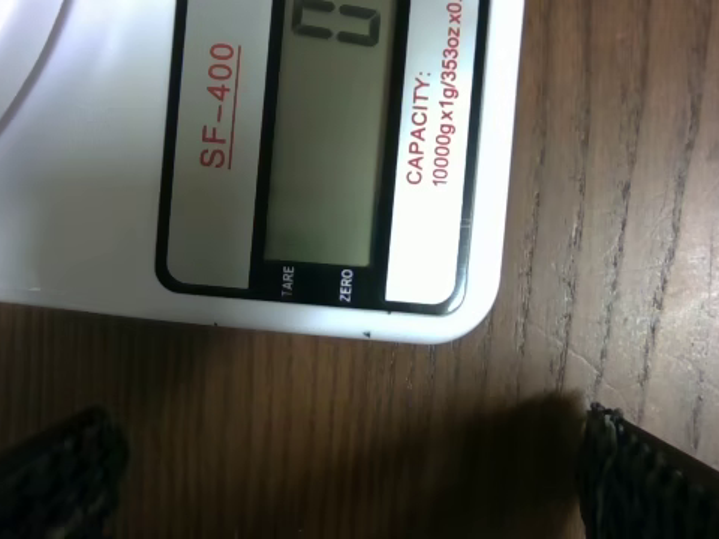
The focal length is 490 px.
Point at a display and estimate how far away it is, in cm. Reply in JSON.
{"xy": [337, 35], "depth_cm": 8.8}
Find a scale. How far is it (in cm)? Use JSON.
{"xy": [199, 162], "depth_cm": 8.8}
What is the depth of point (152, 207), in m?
0.089
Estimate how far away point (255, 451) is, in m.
0.110
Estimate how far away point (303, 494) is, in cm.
10.9
